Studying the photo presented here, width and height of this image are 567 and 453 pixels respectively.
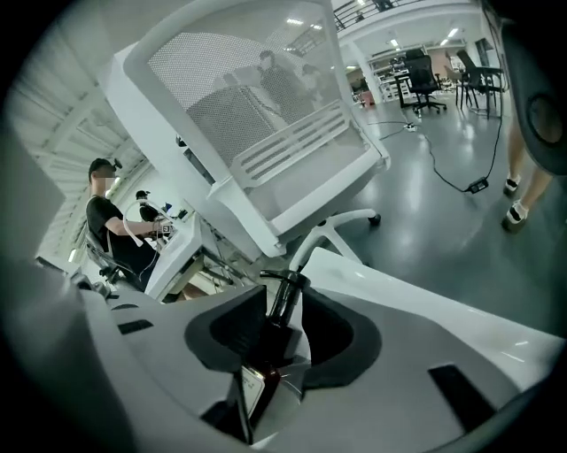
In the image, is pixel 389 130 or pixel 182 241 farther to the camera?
pixel 389 130

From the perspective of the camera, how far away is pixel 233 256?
1478 millimetres

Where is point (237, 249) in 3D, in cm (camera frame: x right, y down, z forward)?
(-52.0, 29.6, 143.5)

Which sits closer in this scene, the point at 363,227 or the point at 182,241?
the point at 182,241

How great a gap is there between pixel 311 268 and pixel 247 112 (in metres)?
0.306

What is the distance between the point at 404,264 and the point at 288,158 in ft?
2.036

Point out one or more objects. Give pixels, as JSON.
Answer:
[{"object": "person", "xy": [111, 220]}, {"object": "bottle", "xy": [270, 353]}]

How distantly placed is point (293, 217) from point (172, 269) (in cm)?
58.6

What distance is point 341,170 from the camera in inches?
12.49

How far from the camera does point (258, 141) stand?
265 mm

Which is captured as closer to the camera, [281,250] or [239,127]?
[239,127]

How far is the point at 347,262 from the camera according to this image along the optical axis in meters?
0.133

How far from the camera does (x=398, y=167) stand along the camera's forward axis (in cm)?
85.2

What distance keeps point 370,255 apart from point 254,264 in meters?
1.214

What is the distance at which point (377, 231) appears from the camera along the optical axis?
2.034ft

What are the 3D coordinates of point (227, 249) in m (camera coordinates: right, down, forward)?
(-0.636, 0.285, 1.410)

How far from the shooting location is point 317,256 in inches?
6.38

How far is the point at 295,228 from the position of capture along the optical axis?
0.322 metres
